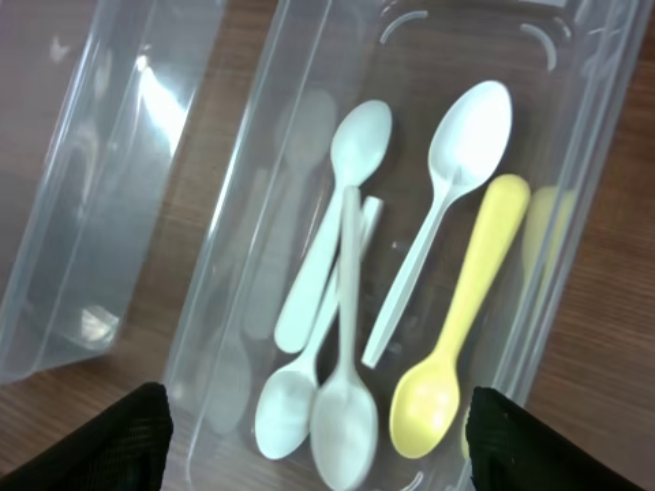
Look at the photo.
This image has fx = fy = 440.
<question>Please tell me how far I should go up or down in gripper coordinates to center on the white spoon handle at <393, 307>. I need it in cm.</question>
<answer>6.8cm down.</answer>
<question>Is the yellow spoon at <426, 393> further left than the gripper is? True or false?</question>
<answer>False.</answer>
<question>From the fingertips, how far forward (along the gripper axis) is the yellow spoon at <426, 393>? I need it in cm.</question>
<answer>Approx. 11.1cm.</answer>
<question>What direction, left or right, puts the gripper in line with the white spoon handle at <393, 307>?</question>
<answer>Right.</answer>
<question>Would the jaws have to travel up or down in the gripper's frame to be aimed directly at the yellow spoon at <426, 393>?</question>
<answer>Down.</answer>
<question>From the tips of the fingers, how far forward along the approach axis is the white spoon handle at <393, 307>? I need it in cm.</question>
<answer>Approx. 14.7cm.</answer>
